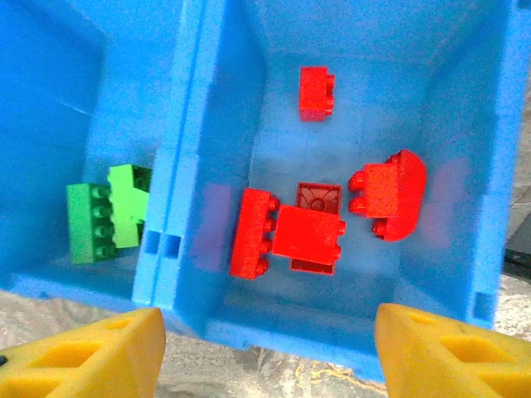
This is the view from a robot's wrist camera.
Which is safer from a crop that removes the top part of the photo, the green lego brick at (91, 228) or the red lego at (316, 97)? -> The green lego brick.
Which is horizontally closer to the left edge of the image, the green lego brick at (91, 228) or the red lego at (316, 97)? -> The green lego brick.
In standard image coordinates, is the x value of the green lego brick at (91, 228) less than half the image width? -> Yes.
